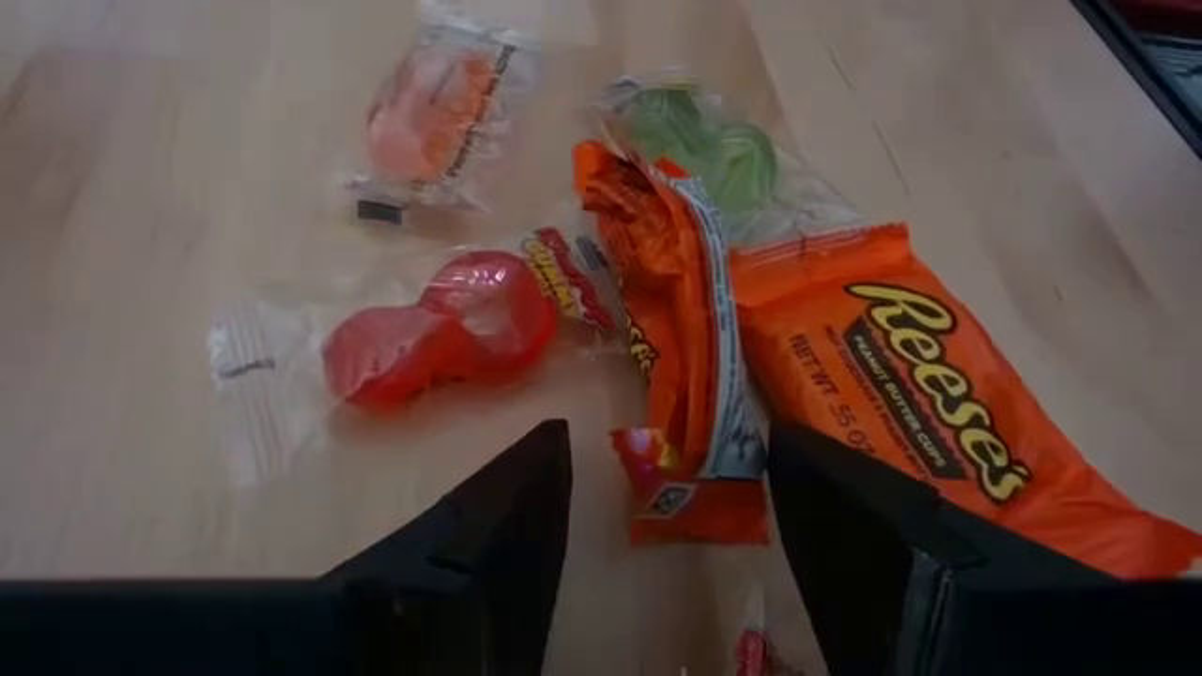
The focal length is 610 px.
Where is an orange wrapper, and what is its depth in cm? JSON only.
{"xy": [690, 457], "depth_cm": 9.8}
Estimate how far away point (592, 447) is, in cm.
11.2
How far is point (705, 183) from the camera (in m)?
0.14
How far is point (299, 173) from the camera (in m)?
0.13
